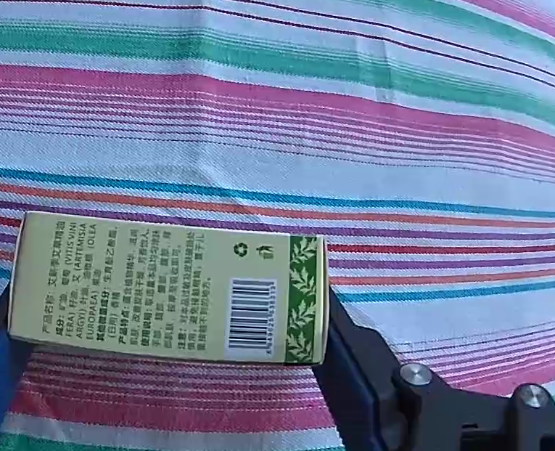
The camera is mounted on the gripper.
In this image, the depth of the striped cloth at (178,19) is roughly fifteen centimetres.
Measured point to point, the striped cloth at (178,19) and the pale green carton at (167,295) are ten centimetres apart.
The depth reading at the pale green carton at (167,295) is nine centimetres.
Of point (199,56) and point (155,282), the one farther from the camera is point (199,56).
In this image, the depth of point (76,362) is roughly eleven centimetres.
